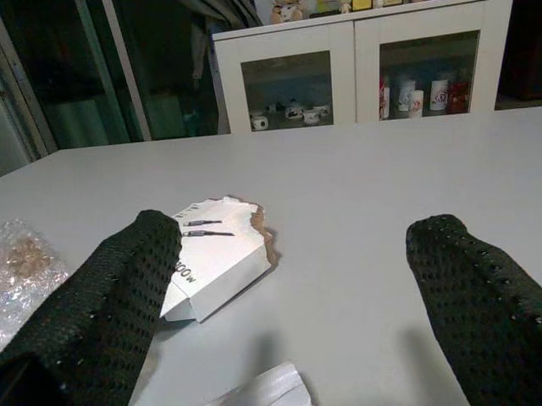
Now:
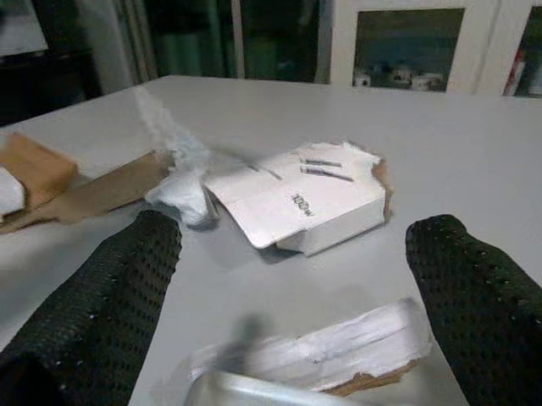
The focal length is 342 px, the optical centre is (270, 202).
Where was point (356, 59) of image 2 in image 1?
[249, 105]
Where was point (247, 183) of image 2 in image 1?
hidden
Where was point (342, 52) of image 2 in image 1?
[235, 99]
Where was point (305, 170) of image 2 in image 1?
[187, 233]
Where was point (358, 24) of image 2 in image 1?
[243, 73]
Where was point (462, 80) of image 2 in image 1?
[345, 109]
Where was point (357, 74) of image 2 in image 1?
[255, 116]
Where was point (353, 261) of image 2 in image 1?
[240, 316]
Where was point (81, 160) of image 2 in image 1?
out of view
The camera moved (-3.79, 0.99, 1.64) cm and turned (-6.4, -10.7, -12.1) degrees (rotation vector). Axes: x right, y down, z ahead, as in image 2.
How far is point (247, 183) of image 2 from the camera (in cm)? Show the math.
Same point in image 1: hidden, so can't triangulate
Estimated depth ~ 23.3 cm
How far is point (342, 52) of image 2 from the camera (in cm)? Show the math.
Same point in image 1: (235, 99)
Lens distortion: small
With the camera's turn undone = (235, 99) rotated by (6.4, 10.7, 12.1) degrees = (326, 57)
Parallax in x = 326 - 342 = -16 px
Pixels from centre = 326 - 270 = 56 px
Depth = (focal length * move right - pixels from centre * move ahead) / parallax = (342 * (-3.79) - 56 * 1.64) / (-16) = (-1296.18 - 91.84) / (-16) = -1388.02 / (-16) = 86.8 cm
